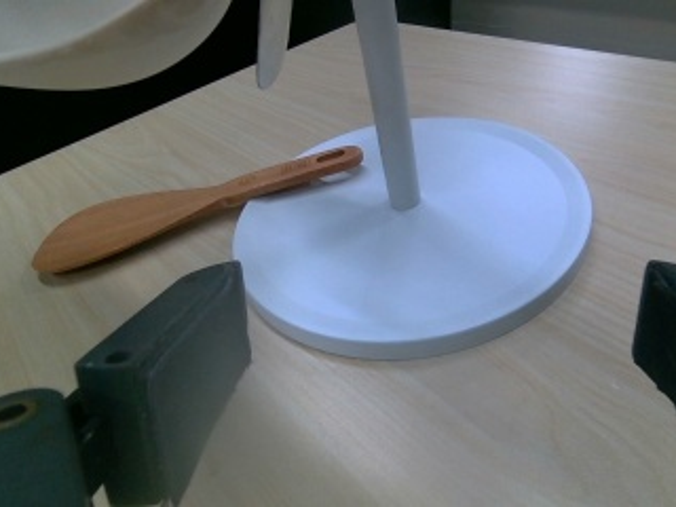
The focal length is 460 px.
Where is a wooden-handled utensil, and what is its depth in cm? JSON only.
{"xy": [117, 224], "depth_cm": 30.4}
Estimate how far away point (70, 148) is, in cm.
44.3
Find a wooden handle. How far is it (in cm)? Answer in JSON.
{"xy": [282, 176], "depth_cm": 29.8}
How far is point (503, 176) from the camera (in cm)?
28.0
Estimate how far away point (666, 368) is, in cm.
8.7
